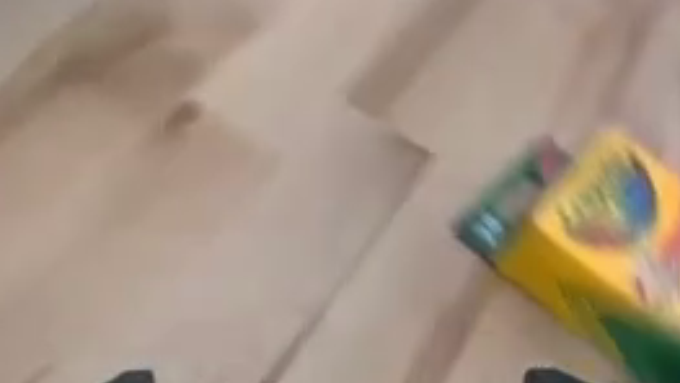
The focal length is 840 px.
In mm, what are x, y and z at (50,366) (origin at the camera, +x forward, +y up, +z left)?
(227, -49, 81)

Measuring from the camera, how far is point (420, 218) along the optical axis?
30.5 centimetres

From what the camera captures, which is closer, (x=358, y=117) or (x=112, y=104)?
(x=112, y=104)

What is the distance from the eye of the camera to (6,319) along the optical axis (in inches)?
9.11

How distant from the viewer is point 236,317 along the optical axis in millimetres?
256

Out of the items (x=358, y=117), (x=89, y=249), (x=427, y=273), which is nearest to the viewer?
(x=89, y=249)

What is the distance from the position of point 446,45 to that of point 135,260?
181 mm

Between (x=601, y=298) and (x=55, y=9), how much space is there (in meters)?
0.224

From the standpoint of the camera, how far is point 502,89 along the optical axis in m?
0.366

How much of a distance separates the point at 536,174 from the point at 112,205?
0.166m

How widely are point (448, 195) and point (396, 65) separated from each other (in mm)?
68

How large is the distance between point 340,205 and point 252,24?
0.309ft

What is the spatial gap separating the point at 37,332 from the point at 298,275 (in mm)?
84

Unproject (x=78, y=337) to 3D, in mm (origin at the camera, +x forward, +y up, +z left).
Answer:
(235, -42, 76)

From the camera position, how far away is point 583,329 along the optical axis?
291 mm

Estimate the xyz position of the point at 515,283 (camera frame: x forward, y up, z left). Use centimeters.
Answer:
(29.8, -3.2, -6.1)

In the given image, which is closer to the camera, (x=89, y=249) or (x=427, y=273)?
(x=89, y=249)

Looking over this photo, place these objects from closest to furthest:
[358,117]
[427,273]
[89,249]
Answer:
1. [89,249]
2. [427,273]
3. [358,117]

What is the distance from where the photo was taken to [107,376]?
9.06 inches

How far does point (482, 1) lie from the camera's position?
404 millimetres

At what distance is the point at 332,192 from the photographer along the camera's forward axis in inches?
11.82

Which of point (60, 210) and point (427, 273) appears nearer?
point (60, 210)

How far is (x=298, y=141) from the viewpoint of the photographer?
0.311 metres
